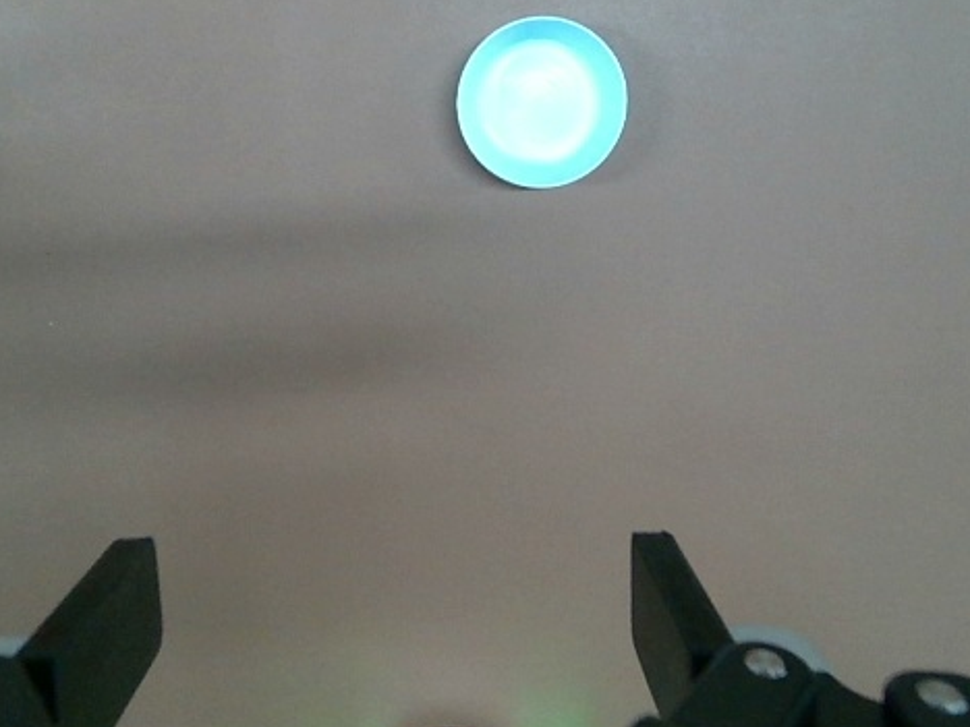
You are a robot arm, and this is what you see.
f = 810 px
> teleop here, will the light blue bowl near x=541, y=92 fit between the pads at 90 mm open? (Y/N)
N.
